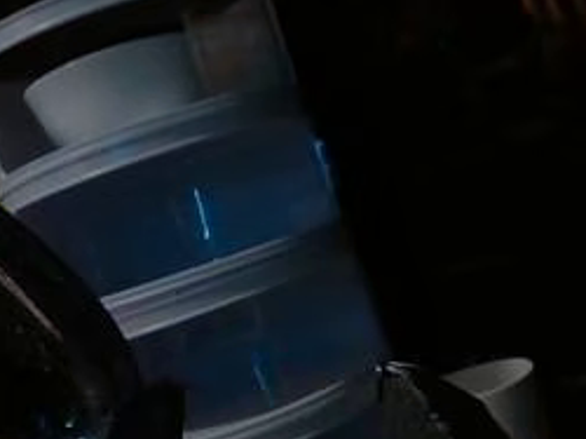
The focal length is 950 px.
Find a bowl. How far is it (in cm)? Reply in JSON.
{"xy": [106, 90], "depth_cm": 58.1}
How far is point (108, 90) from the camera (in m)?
0.58
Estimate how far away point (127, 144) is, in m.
0.57
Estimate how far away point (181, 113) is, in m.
0.57
